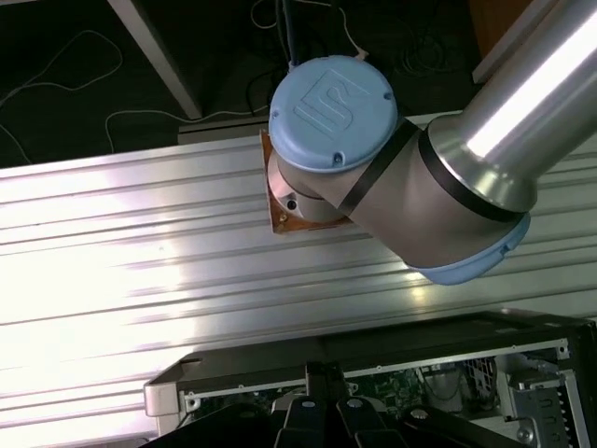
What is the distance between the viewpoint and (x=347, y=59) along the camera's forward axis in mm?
338

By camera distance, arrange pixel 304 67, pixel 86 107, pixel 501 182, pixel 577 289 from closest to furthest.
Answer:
pixel 501 182, pixel 304 67, pixel 577 289, pixel 86 107

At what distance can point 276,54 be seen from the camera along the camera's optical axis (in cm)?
152.2

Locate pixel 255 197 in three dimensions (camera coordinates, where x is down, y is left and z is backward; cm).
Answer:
(-4.8, 6.4, -56.5)

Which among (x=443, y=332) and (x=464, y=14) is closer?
(x=443, y=332)

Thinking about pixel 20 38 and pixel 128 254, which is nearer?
pixel 128 254

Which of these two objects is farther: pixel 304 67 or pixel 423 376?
pixel 423 376

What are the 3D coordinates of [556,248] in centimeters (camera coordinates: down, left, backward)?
(3.0, -39.2, -55.3)

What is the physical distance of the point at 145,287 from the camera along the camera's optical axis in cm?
55.0

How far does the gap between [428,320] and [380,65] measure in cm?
128.4

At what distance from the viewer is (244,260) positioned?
552mm

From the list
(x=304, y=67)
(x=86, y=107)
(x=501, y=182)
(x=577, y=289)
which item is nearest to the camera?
(x=501, y=182)

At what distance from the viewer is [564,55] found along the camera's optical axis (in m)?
0.217

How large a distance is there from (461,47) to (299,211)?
1413mm

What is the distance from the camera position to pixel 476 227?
1.016ft

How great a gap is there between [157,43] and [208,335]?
861mm

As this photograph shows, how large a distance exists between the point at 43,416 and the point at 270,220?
0.436 m

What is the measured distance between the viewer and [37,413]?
20.87 inches

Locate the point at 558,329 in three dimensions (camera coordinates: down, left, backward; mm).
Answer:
(103, -269, -377)

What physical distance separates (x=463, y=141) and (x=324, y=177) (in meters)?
0.125

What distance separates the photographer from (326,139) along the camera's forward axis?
0.328 m

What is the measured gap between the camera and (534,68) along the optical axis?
237 millimetres

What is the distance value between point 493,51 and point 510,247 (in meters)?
1.327
